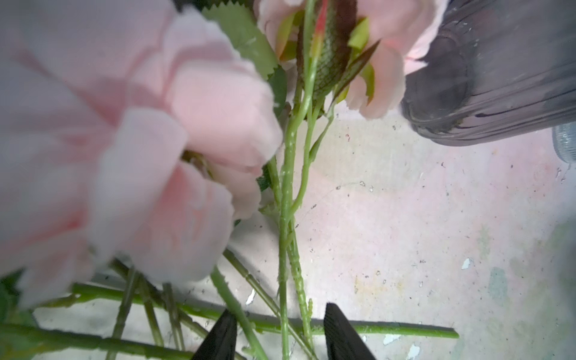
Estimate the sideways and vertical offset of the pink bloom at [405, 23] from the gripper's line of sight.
Slide 4.0 cm right and 10.5 cm up.

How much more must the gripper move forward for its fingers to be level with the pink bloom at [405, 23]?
Looks like 2.0 cm.

